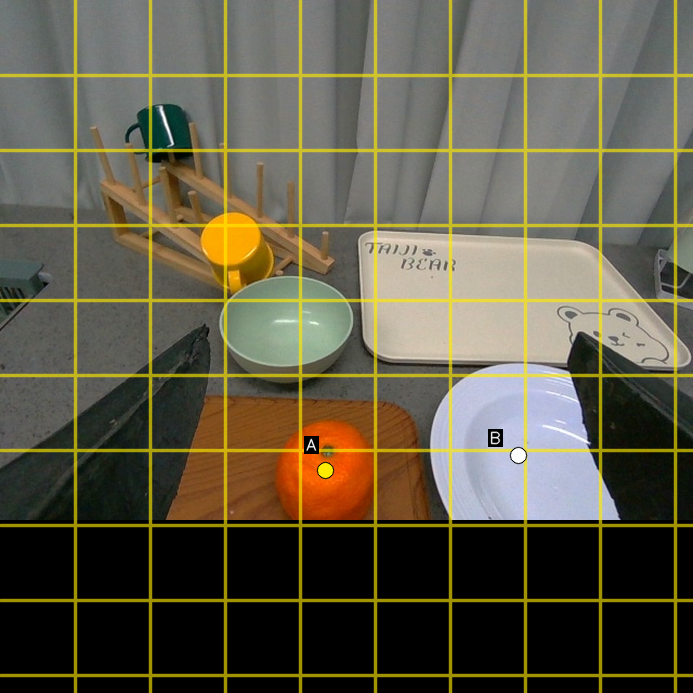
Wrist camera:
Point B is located 0.36 m from the end effector's fingertips.
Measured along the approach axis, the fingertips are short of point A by 0.10 m.
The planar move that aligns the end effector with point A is 0.02 m to the left and 0.20 m down.
